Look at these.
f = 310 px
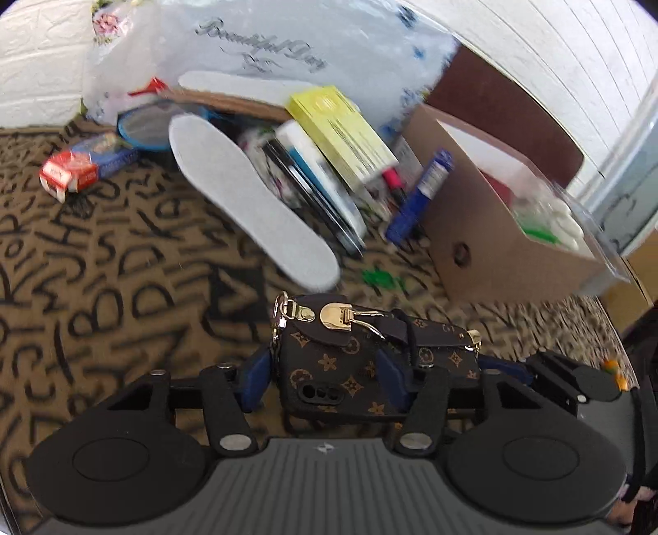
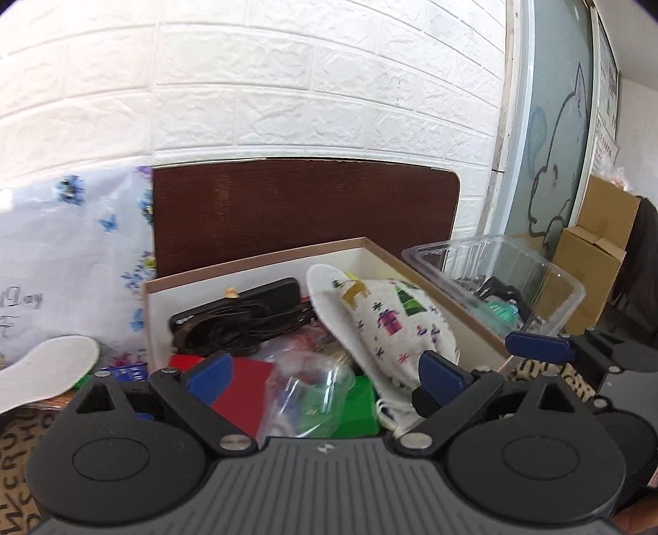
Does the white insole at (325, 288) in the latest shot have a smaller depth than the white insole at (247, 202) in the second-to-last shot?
no
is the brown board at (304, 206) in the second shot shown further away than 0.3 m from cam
yes
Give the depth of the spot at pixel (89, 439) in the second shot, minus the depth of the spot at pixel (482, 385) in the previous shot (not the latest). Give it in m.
-0.038 m
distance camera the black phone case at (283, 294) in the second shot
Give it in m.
0.312 m
